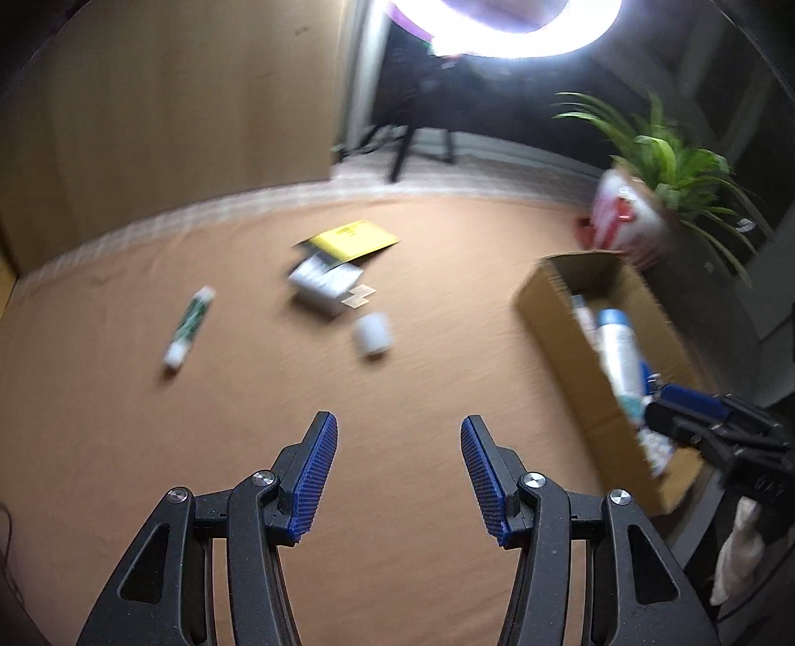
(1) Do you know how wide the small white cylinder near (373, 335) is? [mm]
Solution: About 31 mm
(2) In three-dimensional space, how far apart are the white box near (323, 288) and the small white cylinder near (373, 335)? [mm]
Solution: About 55 mm
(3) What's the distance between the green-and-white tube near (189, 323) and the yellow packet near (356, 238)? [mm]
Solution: About 177 mm
